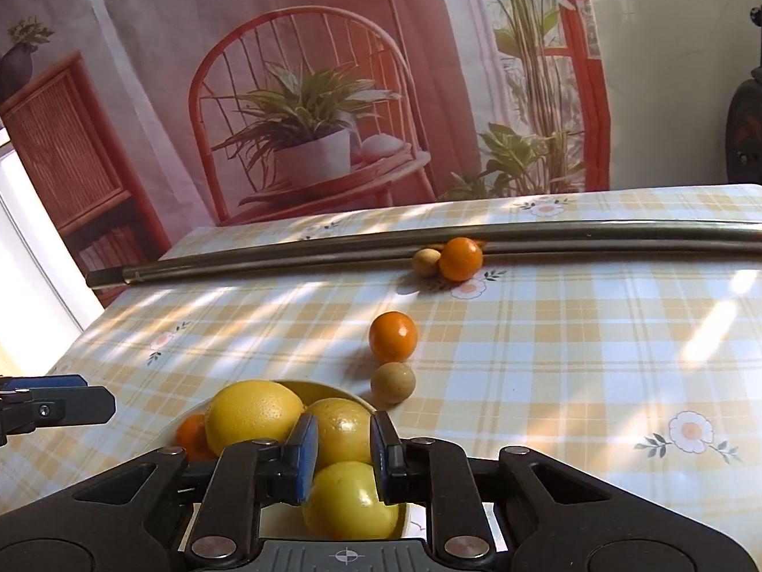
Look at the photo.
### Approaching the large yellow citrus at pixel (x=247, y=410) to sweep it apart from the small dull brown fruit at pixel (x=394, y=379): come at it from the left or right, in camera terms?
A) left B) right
B) right

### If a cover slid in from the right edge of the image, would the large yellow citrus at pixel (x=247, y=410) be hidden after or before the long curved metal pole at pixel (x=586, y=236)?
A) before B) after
B) after

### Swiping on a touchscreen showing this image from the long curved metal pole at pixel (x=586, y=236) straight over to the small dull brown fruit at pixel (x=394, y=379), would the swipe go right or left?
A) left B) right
A) left

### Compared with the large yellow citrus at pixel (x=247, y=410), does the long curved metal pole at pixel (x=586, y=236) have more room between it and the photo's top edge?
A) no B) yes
A) no

